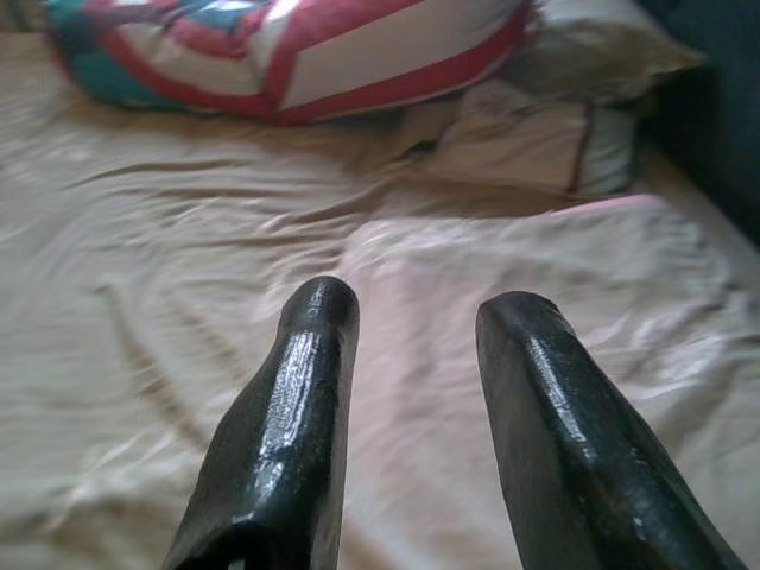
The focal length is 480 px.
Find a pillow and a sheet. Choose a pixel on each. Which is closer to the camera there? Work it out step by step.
Pillow: at (597, 50), depth ~ 70.8 cm
Sheet: at (159, 234), depth ~ 64.0 cm
Comparison: 64.0 < 70.8
Closer: sheet
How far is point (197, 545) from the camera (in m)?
0.054
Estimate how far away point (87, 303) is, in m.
0.543
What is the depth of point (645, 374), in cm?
32.8
